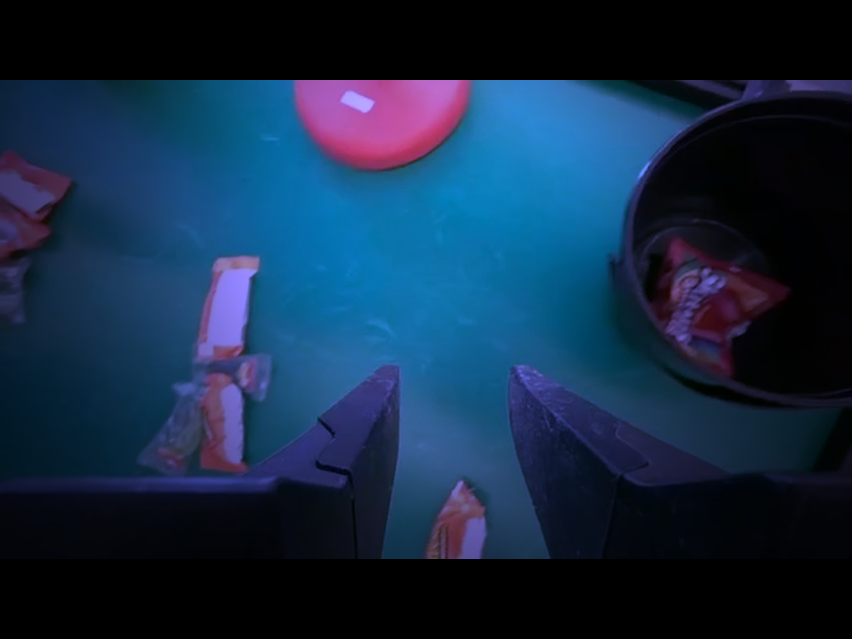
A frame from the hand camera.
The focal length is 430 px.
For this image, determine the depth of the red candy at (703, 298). 10.9 inches
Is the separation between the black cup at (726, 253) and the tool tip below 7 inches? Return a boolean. false
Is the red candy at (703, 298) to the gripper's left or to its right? right
